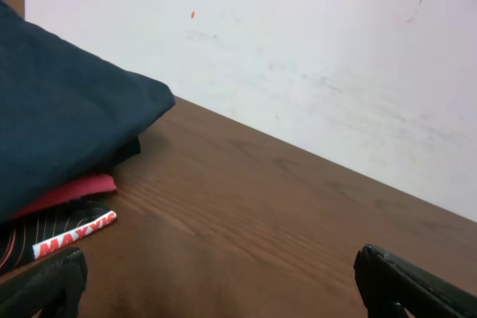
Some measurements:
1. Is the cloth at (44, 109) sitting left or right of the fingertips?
left
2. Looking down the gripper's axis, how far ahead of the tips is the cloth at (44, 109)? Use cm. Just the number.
16.7
